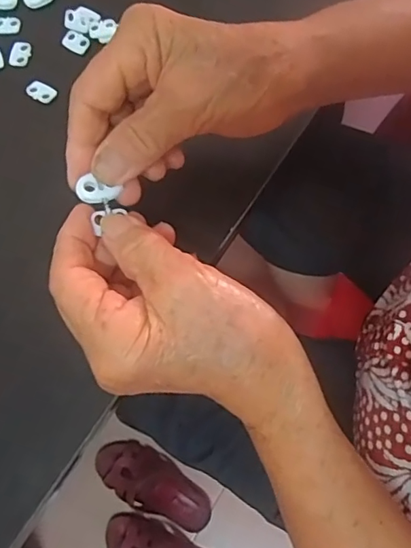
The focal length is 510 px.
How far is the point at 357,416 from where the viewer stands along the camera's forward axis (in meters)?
0.381

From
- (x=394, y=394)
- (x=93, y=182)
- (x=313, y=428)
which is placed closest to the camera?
(x=313, y=428)

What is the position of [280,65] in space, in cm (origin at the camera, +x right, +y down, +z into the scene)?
(3.3, -9.3, 22.1)

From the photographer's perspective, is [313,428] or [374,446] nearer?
[313,428]

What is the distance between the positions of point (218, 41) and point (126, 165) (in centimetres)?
7.1

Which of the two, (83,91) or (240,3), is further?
(240,3)

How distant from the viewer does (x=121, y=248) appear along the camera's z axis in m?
0.232

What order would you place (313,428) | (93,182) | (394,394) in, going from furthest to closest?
(394,394), (93,182), (313,428)

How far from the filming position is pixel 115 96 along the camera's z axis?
0.762 ft

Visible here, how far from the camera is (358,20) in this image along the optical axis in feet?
0.766

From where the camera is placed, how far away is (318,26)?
22.9 centimetres

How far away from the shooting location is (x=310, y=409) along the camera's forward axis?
8.79 inches

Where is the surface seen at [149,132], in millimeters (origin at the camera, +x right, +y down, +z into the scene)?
(-25, -65, 231)

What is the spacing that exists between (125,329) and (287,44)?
142 mm

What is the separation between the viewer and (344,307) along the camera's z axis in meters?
0.593

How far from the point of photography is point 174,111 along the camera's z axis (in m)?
0.219

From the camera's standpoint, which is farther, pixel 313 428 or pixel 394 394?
pixel 394 394

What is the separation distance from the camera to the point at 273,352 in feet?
0.703

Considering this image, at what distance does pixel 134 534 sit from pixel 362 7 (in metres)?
0.907

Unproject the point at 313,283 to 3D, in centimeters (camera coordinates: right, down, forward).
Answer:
(13.3, 1.0, 63.1)

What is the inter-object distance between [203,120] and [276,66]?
0.133ft

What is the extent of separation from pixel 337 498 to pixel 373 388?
14.9 cm

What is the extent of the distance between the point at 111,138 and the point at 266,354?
0.121 metres
